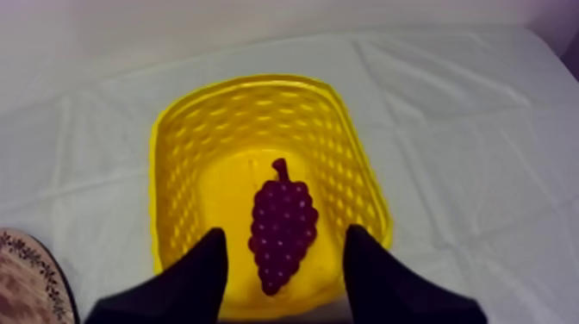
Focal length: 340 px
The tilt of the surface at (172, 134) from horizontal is 85°.
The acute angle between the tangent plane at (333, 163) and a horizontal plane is 72°.
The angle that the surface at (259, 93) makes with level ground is 86°.
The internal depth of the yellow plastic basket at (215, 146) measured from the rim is 0.105 metres.
